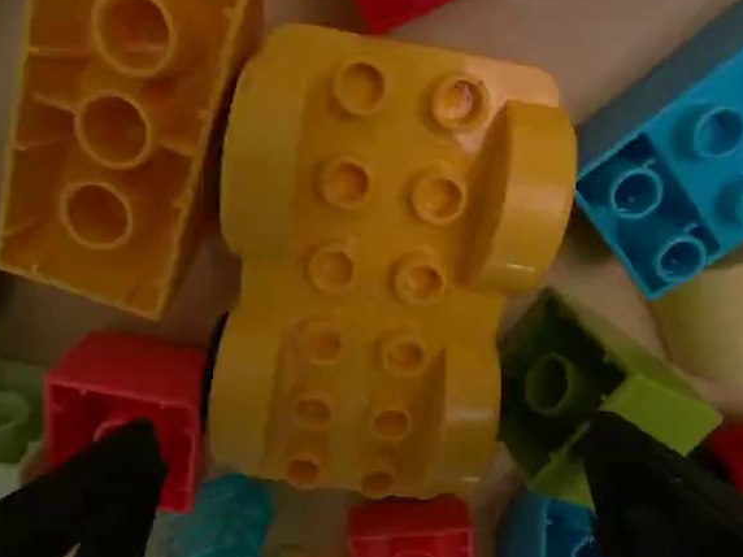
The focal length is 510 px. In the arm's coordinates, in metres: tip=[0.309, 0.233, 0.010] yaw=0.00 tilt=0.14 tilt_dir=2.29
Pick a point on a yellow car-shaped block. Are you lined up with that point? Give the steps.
Yellow car-shaped block: pixel (369, 255)
Going straight down, the gripper lands at: (376, 427)
Gap right in the image ≈ -0.002 m
Gap up in the image ≈ 0.034 m
Image right, in the arm's axes = (cos(yaw), sin(yaw)) = (cos(0.00), sin(0.00)) = (1.000, 0.000)
Image up, in the arm's axes = (-sin(yaw), cos(yaw)) = (0.000, 1.000)
Move = gap right × image right + gap up × image up = -0.002 × (1.000, 0.000) + 0.034 × (0.000, 1.000) = (-0.002, 0.034) m
Target = tip + move = (0.309, 0.233) + (-0.002, 0.034) = (0.307, 0.267) m
Length of the move = √((-0.002)² + 0.034²) = 0.034 m
Lined up (within 0.02 m)? 0.034 ≥ 0.02, so no
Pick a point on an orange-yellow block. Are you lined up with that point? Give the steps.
Orange-yellow block: pixel (113, 123)
Going straight down, the gripper lands at: (376, 427)
Gap right in the image ≈ -0.047 m
Gap up in the image ≈ 0.057 m
Image right, in the arm's axes = (cos(yaw), sin(yaw)) = (cos(0.00), sin(0.00)) = (1.000, 0.000)
Image up, in the arm's axes = (-sin(yaw), cos(yaw)) = (0.000, 1.000)
Move = gap right × image right + gap up × image up = -0.047 × (1.000, 0.000) + 0.057 × (0.000, 1.000) = (-0.047, 0.057) m
Target = tip + move = (0.309, 0.233) + (-0.047, 0.057) = (0.262, 0.290) m
Length of the move = √((-0.047)² + 0.057²) = 0.074 m
Lined up (within 0.02 m)? 0.074 ≥ 0.02, so no
